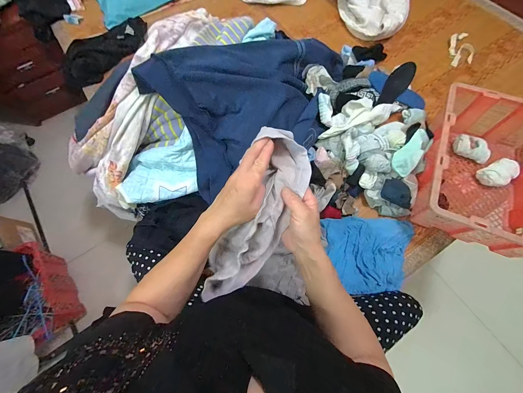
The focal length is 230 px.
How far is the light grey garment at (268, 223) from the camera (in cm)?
39.9
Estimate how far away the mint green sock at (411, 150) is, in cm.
73.5
